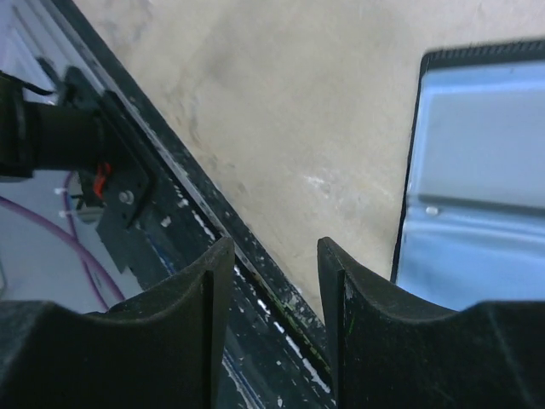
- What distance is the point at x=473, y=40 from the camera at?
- Roughly 0.159 metres from the viewpoint.
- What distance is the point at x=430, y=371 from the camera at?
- Roughly 0.046 metres from the viewpoint.
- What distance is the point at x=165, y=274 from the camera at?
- Roughly 0.306 metres from the viewpoint.
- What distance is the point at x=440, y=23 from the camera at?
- Roughly 0.167 metres from the viewpoint.
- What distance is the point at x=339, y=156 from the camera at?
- Roughly 0.205 metres from the viewpoint.
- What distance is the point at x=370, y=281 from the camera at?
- Roughly 0.093 metres from the viewpoint.
